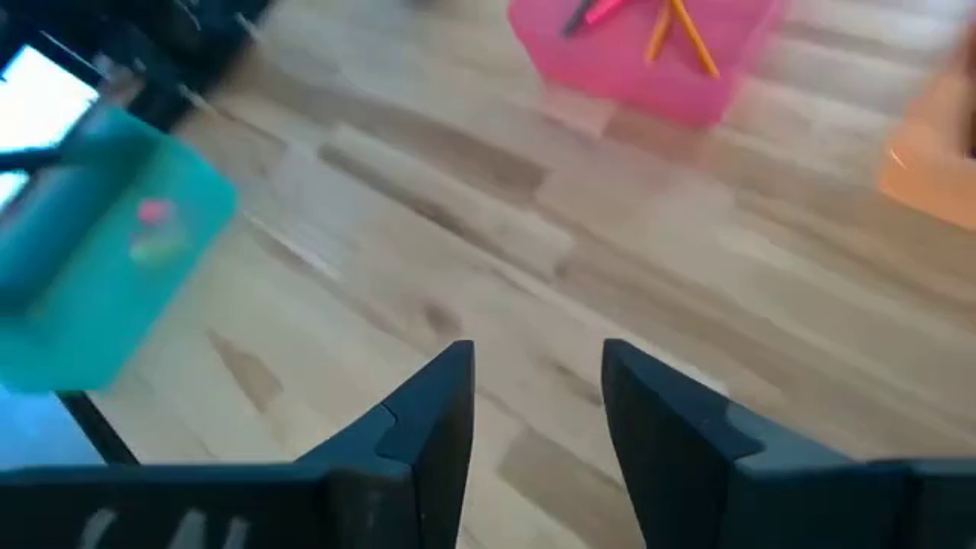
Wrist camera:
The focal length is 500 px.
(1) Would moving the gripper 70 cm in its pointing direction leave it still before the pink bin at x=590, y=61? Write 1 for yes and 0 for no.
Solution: 0
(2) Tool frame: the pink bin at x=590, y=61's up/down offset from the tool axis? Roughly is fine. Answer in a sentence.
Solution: The gripper-frame vertical offset from the gripper line to the pink bin at x=590, y=61 comes out to 8 cm up.
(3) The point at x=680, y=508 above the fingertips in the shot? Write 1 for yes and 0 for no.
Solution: 0.
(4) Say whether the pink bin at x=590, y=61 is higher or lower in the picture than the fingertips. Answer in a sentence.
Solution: The pink bin at x=590, y=61 is higher in the picture.
